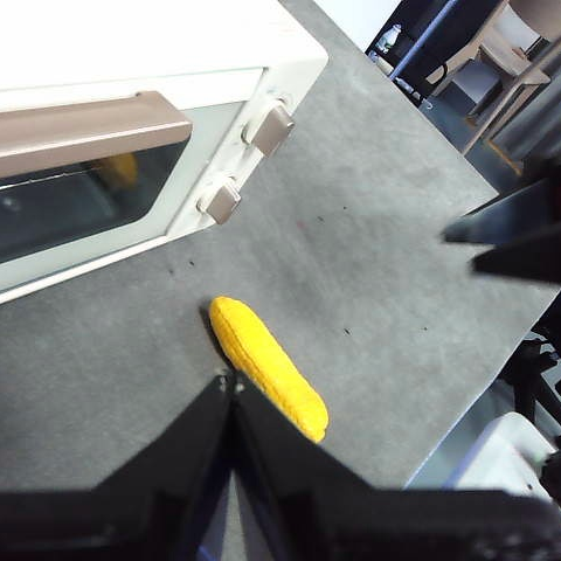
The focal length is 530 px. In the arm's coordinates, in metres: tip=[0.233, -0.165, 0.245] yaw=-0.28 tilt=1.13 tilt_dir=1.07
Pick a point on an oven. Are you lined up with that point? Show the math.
Oven: at (88, 75)
Going straight down, the gripper lands: below the image
Gap right in the image ≈ -0.056 m
Gap up in the image ≈ 0.150 m
Image right, in the arm's axes = (cos(yaw), sin(yaw)) = (cos(-0.28), sin(-0.28)) = (0.961, -0.276)
Image up, in the arm's axes = (-sin(yaw), cos(yaw)) = (0.276, 0.961)
Move = gap right × image right + gap up × image up = -0.056 × (0.961, -0.276) + 0.150 × (0.276, 0.961) = (-0.012, 0.160) m
New position = tip + move = (0.233, -0.165) + (-0.012, 0.160) = (0.221, -0.005) m
Distance to move = √((-0.012)² + 0.160²) = 0.160 m
Lined up (within 0.02 m)? 0.160 ≥ 0.02, so no
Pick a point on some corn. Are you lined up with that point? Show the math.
Corn: at (268, 366)
Going straight down, the gripper lands: below the image
Gap right in the image ≈ 0.120 m
Gap up in the image ≈ 0.156 m
Image right, in the arm's axes = (cos(yaw), sin(yaw)) = (cos(-0.28), sin(-0.28)) = (0.961, -0.276)
Image up, in the arm's axes = (-sin(yaw), cos(yaw)) = (0.276, 0.961)
Move = gap right × image right + gap up × image up = 0.120 × (0.961, -0.276) + 0.156 × (0.276, 0.961) = (0.158, 0.117) m
New position = tip + move = (0.233, -0.165) + (0.158, 0.117) = (0.391, -0.048) m
Distance to move = √(0.158² + 0.117²) = 0.197 m
Lined up (within 0.02 m)? 0.197 ≥ 0.02, so no
